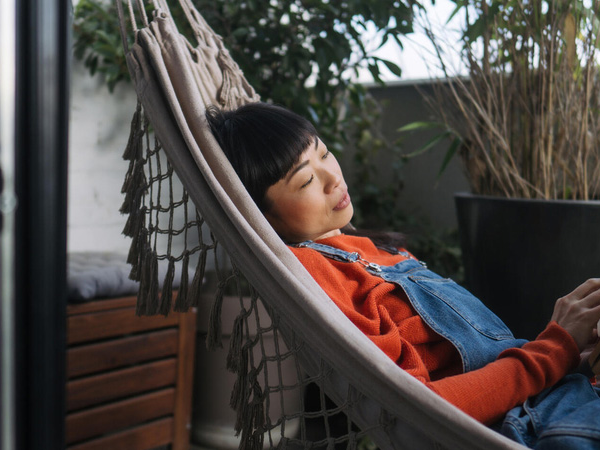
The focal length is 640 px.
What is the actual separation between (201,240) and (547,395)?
520mm

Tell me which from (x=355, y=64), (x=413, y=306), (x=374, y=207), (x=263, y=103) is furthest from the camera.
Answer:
(x=374, y=207)

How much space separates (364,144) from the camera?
2708 millimetres

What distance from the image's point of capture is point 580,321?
853 millimetres

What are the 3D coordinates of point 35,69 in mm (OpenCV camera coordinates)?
(-447, -263, 1058)

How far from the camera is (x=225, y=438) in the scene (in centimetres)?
177

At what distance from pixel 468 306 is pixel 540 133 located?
2.50 feet

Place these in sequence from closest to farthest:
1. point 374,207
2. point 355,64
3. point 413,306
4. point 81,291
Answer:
point 413,306, point 81,291, point 355,64, point 374,207

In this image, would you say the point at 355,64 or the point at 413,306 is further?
the point at 355,64

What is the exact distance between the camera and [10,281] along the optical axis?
1.01m

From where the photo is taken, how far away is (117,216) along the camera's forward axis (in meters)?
2.20

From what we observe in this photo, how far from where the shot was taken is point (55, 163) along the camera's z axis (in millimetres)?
1134

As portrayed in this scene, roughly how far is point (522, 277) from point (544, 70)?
501 mm

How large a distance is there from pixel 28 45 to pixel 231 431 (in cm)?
118

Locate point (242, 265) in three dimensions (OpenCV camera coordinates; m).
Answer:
(-0.08, 0.06, 0.87)

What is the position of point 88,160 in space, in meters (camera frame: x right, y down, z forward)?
(-0.70, -0.21, 2.08)

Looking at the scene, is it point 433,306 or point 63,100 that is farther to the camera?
point 63,100

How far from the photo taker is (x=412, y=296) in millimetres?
933

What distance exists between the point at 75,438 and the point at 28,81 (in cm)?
85

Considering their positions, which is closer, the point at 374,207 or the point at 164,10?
the point at 164,10

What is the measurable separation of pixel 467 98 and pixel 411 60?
534 millimetres

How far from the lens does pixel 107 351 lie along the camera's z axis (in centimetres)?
153

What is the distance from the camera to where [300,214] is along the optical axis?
1.00 m
